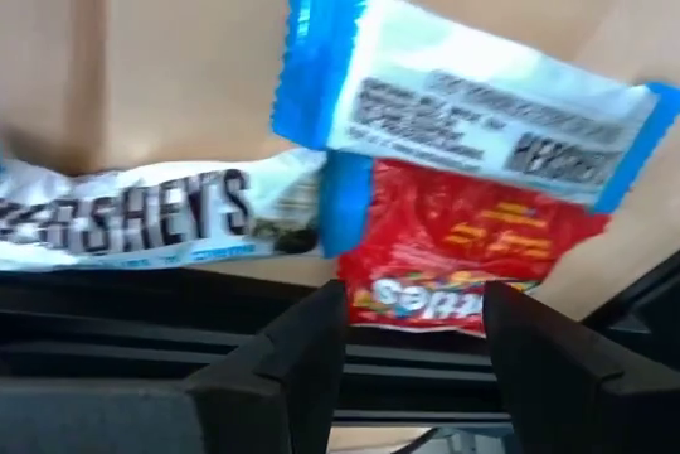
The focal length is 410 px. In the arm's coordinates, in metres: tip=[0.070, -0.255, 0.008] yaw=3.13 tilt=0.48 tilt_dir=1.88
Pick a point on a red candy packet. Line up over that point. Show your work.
Red candy packet: at (462, 257)
Where the gripper would land: (415, 282)
Offset right in the image ~ 0.012 m
Offset up in the image ~ 0.008 m
Image right, in the arm's axes = (cos(yaw), sin(yaw)) = (cos(3.13), sin(3.13)) = (-1.000, 0.012)
Image up, in the arm's axes = (-sin(yaw), cos(yaw)) = (-0.012, -1.000)
Move = offset right * image right + offset up * image up = 0.012 * (-1.000, 0.012) + 0.008 * (-0.012, -1.000) = (-0.012, -0.008) m
New position = tip + move = (0.070, -0.255) + (-0.012, -0.008) = (0.058, -0.263) m
Length of the move = sqrt((-0.012)**2 + (-0.008)**2) = 0.014 m
Lined up before moving (within 0.02 m)? 0.014 < 0.02, so yes
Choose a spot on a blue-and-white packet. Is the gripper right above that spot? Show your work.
Blue-and-white packet: at (481, 115)
Where the gripper would land: (415, 282)
Offset right in the image ~ 0.010 m
Offset up in the image ~ 0.050 m
Image right, in the arm's axes = (cos(yaw), sin(yaw)) = (cos(3.13), sin(3.13)) = (-1.000, 0.012)
Image up, in the arm's axes = (-sin(yaw), cos(yaw)) = (-0.012, -1.000)
Move = offset right * image right + offset up * image up = 0.010 * (-1.000, 0.012) + 0.050 * (-0.012, -1.000) = (-0.011, -0.050) m
New position = tip + move = (0.070, -0.255) + (-0.011, -0.050) = (0.059, -0.305) m
Length of the move = sqrt((-0.011)**2 + (-0.050)**2) = 0.051 m
Lined up (within 0.02 m)? 0.051 >= 0.02, so no
